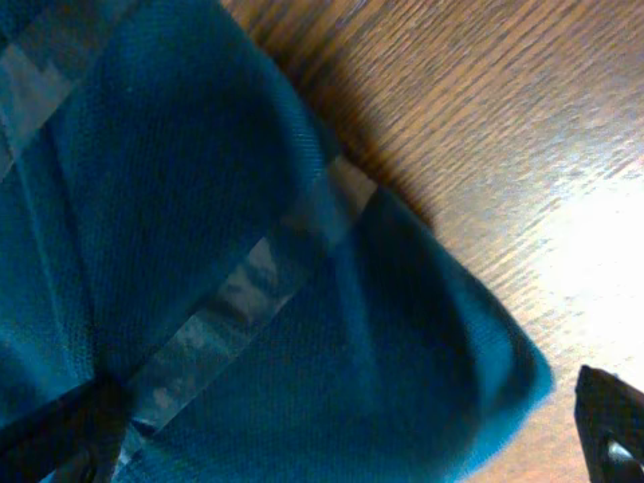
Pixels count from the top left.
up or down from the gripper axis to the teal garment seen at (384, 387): down
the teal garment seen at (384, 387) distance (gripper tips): 38 millimeters
